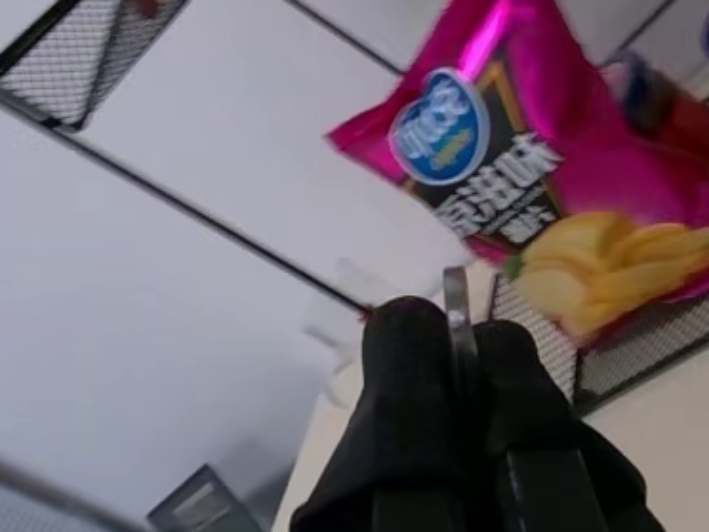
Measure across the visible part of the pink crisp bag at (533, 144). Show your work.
Actual size ≈ 17.3 cm
Edge pixels: (428, 40), (687, 296)
Size in the image = √((687 − 428)² + (296 − 40)²) = 364 px
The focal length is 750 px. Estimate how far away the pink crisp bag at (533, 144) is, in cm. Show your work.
Distance = focal length × actual size ÷ size in the image = 750 × 17.3 ÷ 364 = 35.6 cm
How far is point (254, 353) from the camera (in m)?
0.95
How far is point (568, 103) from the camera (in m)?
0.32
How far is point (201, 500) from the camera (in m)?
1.14
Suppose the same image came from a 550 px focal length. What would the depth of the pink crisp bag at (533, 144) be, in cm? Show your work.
Distance = focal length × actual size ÷ size in the image = 550 × 17.3 ÷ 364 = 26.1 cm
